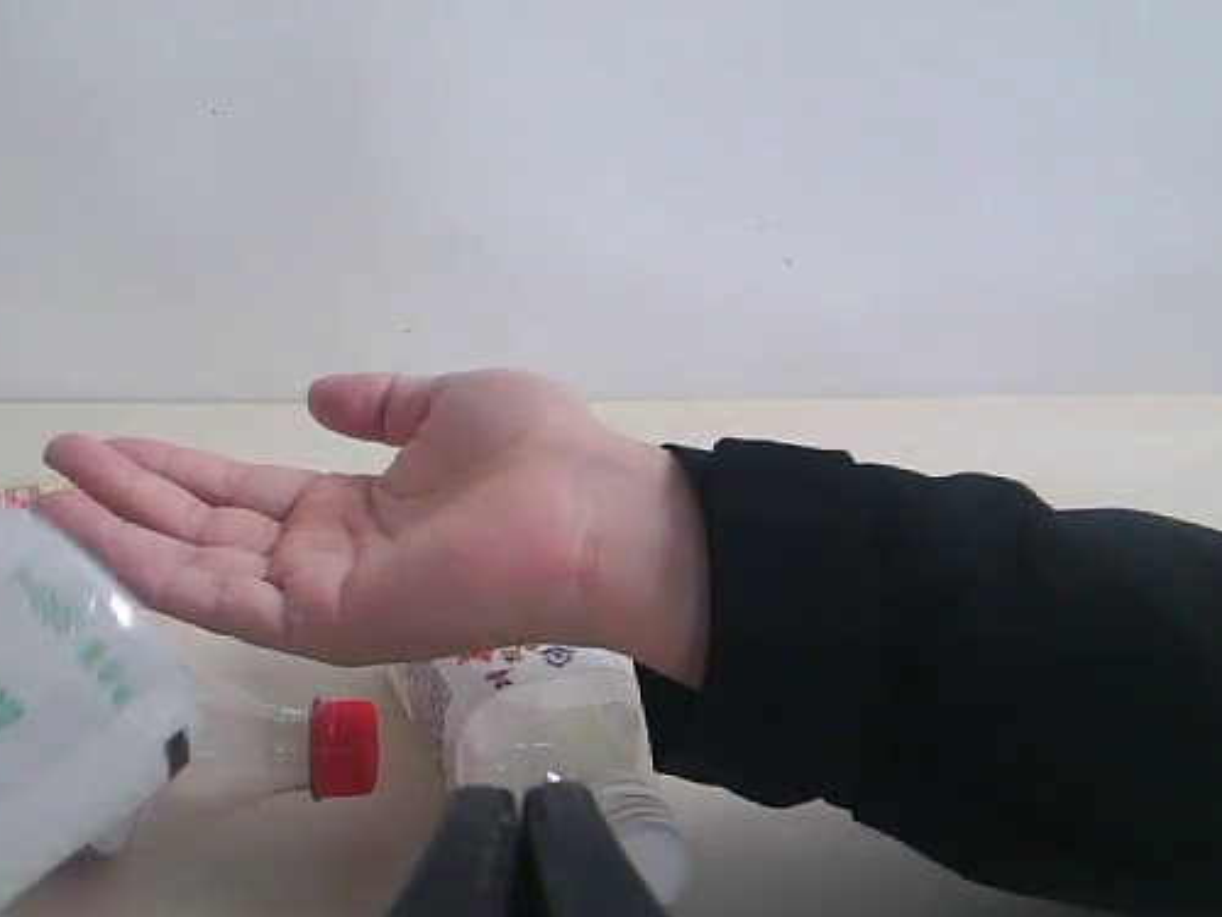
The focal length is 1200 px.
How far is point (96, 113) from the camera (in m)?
0.614
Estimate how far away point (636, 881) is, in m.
0.095
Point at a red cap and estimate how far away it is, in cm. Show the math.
Position in the image: (340, 749)
Edges: (309, 749), (380, 749)
Span in pixels = 380 - 309 = 71 px
Actual span ≈ 2.1 cm
Depth = focal length · actual span / span in pixels = 1200 · 2.1 / 71 = 35.5 cm
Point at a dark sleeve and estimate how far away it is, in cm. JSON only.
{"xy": [949, 661], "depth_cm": 25.3}
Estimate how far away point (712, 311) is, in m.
0.657
